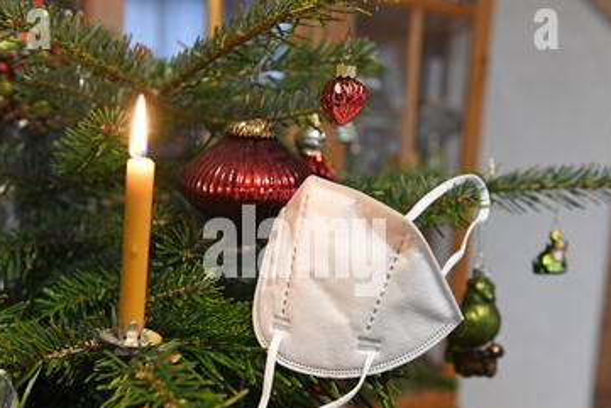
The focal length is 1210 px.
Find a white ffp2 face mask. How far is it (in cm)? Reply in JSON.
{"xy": [349, 290], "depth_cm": 61.1}
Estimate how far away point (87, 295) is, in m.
0.666
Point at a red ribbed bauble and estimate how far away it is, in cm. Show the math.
Location: (244, 173)
Edges: (183, 187), (303, 159)
Span in the image = √((303 − 183)² + (187 − 159)²) = 123 px
Physical span ≈ 6.7 cm
Distance from the camera = focal length × physical span / span in the image = 1210 × 6.7 / 123 = 65.9 cm
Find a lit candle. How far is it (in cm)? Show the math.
Location: (136, 227)
Edges: (131, 337), (143, 97)
Span in the image = √((143 − 131)² + (337 − 97)²) = 240 px
Physical span ≈ 11.3 cm
Distance from the camera = focal length × physical span / span in the image = 1210 × 11.3 / 240 = 57.0 cm
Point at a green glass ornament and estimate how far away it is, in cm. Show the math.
Location: (478, 329)
Edges: (473, 374), (481, 270)
Span in the image = √((481 − 473)² + (374 − 270)²) = 104 px
Physical span ≈ 6.8 cm
Distance from the camera = focal length × physical span / span in the image = 1210 × 6.8 / 104 = 79.1 cm
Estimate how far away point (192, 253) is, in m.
0.685
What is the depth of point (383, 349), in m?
0.618
